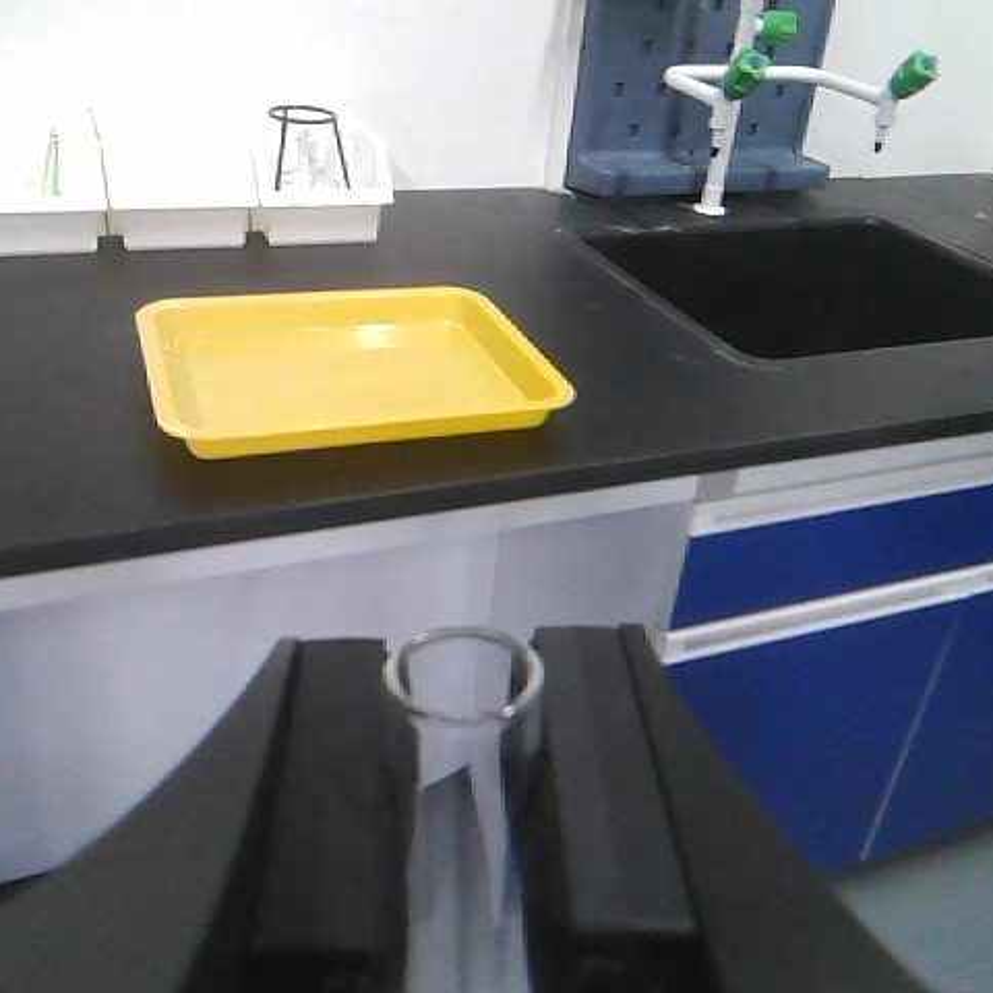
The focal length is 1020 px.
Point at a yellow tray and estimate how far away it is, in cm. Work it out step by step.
Location: (274, 371)
Edge pixels: (149, 383), (530, 345)
Size in the image = √((530 - 149)² + (383 - 345)²) = 383 px
True size ≈ 33.2 cm
Depth = focal length × true size / size in the image = 1020 × 33.2 / 383 = 88.4 cm
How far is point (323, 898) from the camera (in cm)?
8.3
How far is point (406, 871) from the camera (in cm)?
9.2
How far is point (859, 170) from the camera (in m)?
1.73
